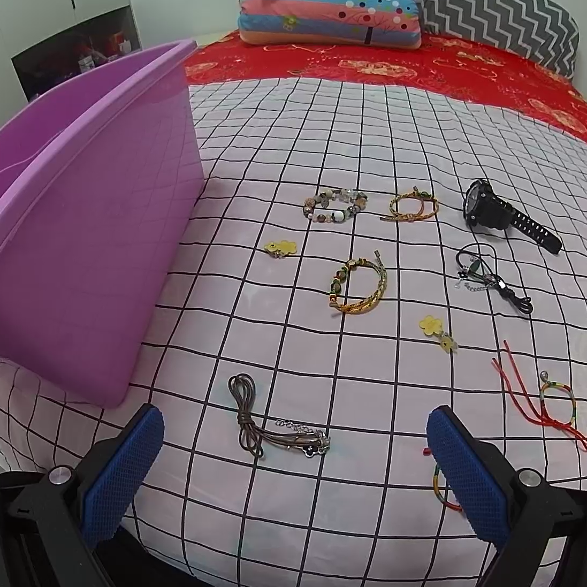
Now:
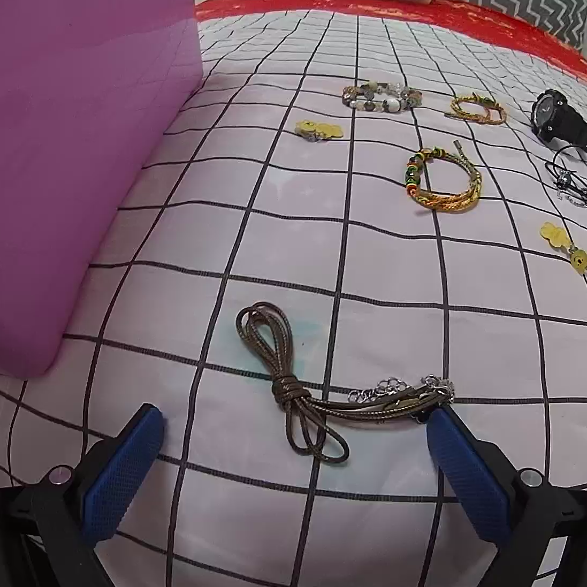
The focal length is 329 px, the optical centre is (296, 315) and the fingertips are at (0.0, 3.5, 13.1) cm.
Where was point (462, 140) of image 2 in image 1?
[385, 245]
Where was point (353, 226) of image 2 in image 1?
[289, 328]
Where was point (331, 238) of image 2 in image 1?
[276, 336]
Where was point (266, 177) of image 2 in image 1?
[242, 291]
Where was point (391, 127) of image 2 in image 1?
[332, 239]
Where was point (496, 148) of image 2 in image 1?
[415, 247]
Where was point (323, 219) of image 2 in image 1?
[273, 323]
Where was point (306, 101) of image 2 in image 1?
[276, 215]
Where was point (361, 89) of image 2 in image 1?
[319, 197]
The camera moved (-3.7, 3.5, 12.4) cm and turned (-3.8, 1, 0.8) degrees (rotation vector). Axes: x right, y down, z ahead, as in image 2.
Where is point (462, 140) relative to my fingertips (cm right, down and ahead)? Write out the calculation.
In image 1: (385, 245)
Lens distortion: too large to triangulate
Estimated depth ≈ 19.4 cm
Right of the camera ≈ 12.1 cm
Down from the camera ≈ -12.8 cm
From the fingertips = (right, down, depth) - fingertips = (12.1, -12.8, 19.4) - (0.0, 3.5, 13.1) = (12.1, -16.3, 6.3) cm
Would the fingertips close on that exact spot? no
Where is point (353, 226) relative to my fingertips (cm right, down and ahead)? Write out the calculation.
In image 1: (289, 328)
Lens distortion: small
With the camera's turn undone = (289, 328) rotated by (3.8, -1, -0.8) degrees = (283, 306)
Parallax in y = 306 - 226 = 80 px
Pixels from centre = 306 - 315 = -9 px
Depth = (focal length × move down - pixels from centre × move ahead) / parallax = (329 × 3.5 - (-9) × 12.4) / 80 = (1151.5 - (-111.6)) / 80 = 1263.1 / 80 = 15.8 cm
Right of the camera = (x - centre x) × depth / focal length = (353 - 296) × 15.8 / 329 = 2.7 cm
Down from the camera = (y - centre y) × depth / focal length = (226 - 315) × 15.8 / 329 = -4.3 cm
From the fingertips = (right, down, depth) - fingertips = (2.7, -4.3, 15.8) - (0.0, 3.5, 13.1) = (2.7, -7.8, 2.7) cm
Would the fingertips close on that exact spot? no
